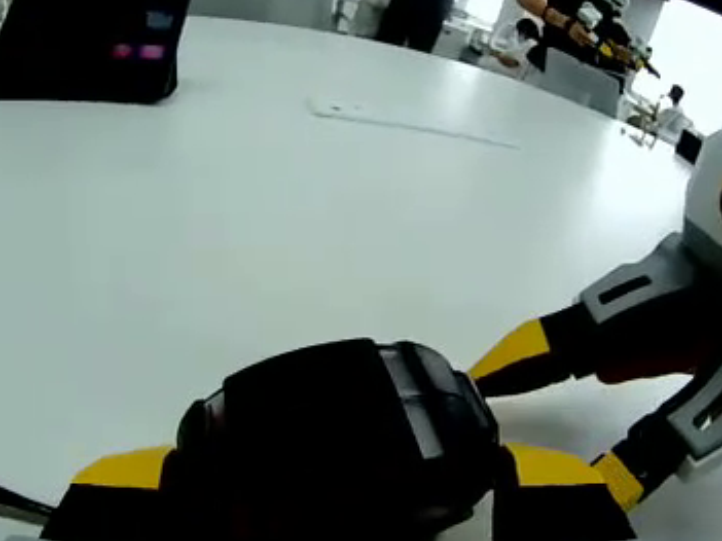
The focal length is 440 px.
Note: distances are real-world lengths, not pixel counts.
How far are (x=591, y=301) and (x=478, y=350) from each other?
8.3 cm

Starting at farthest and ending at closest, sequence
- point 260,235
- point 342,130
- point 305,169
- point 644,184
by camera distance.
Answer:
point 644,184 > point 342,130 > point 305,169 > point 260,235

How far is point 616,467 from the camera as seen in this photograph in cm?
12.5

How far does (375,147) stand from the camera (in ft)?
1.401

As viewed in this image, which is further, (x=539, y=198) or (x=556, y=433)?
(x=539, y=198)

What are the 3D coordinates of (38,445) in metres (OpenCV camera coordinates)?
(-0.125, 0.070, 0.124)

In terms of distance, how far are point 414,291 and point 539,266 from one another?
0.429 ft

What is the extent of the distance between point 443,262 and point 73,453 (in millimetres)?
249

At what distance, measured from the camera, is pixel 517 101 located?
0.903m

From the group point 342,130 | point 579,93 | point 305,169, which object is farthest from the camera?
point 579,93

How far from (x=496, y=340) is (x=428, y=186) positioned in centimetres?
18.5

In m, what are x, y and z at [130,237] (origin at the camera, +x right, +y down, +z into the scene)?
(-0.136, -0.018, 0.230)

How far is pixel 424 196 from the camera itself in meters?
0.369

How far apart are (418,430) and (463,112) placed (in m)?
0.655

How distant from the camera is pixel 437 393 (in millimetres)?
96

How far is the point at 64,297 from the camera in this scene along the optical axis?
18.3cm

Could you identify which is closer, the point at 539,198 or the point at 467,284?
the point at 467,284

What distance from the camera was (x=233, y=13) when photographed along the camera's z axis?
35.27 inches

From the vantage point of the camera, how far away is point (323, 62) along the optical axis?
26.80 inches

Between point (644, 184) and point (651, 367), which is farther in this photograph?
point (644, 184)

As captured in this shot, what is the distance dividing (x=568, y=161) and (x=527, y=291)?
0.430 metres

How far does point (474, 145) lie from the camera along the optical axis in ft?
1.733

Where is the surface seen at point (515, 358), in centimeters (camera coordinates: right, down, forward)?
(6.6, 3.8, 17.6)
